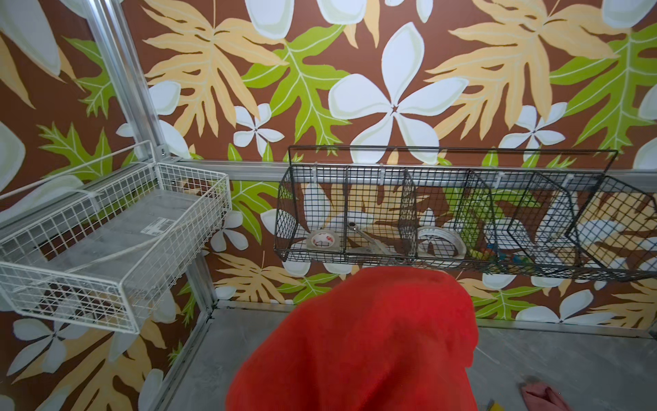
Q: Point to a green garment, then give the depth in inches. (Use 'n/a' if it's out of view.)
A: n/a
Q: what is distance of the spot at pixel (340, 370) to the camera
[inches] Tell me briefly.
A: That's 2.6 in.
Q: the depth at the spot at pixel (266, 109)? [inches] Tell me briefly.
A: Close to 17.0 in.
